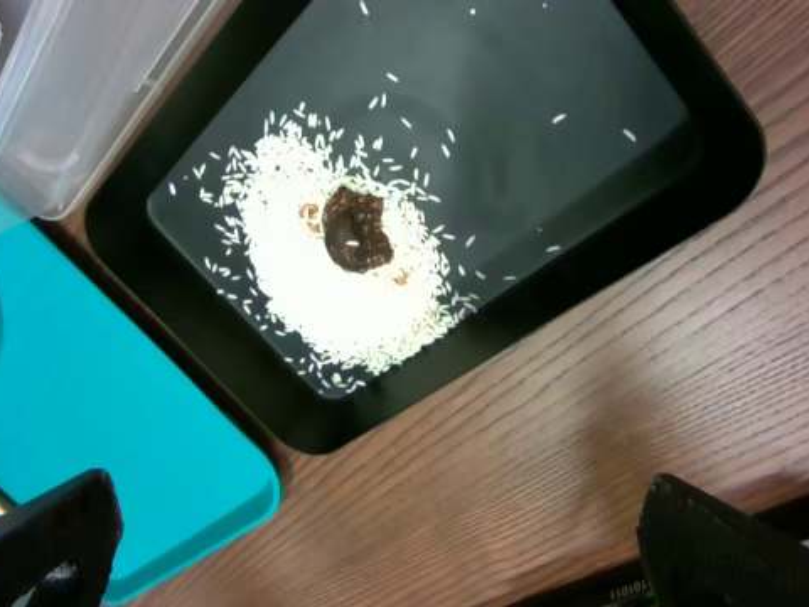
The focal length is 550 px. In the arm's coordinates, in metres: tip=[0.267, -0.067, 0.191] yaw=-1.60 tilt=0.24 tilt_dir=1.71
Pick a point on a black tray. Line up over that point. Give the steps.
Black tray: pixel (634, 194)
Where the gripper would land: (472, 196)
Gap right in the image: about 0.072 m
Gap up in the image: about 0.007 m
Image right, in the arm's axes = (cos(yaw), sin(yaw)) = (cos(-1.60), sin(-1.60)) = (-0.029, -1.000)
Image up, in the arm's axes = (-sin(yaw), cos(yaw)) = (1.000, -0.029)
Move = gap right * image right + gap up * image up = 0.072 * (-0.029, -1.000) + 0.007 * (1.000, -0.029) = (0.005, -0.072) m
Goal = tip + move = (0.267, -0.067) + (0.005, -0.072) = (0.272, -0.139) m
Distance to move = sqrt(0.005^2 + (-0.072)^2) = 0.072 m
Lined up to begin with (within 0.02 m)? 0.072 >= 0.02, so no
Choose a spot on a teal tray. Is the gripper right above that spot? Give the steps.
Teal tray: pixel (75, 402)
Where the gripper would land: (472, 196)
Gap right in the image: about -0.281 m
Gap up in the image: about -0.178 m
Image right, in the arm's axes = (cos(yaw), sin(yaw)) = (cos(-1.60), sin(-1.60)) = (-0.029, -1.000)
Image up, in the arm's axes = (-sin(yaw), cos(yaw)) = (1.000, -0.029)
Move = gap right * image right + gap up * image up = -0.281 * (-0.029, -1.000) + (-0.178) * (1.000, -0.029) = (-0.170, 0.286) m
Goal = tip + move = (0.267, -0.067) + (-0.170, 0.286) = (0.097, 0.219) m
Distance to move = sqrt((-0.170)^2 + 0.286^2) = 0.333 m
Lined up (within 0.02 m)? 0.333 >= 0.02, so no
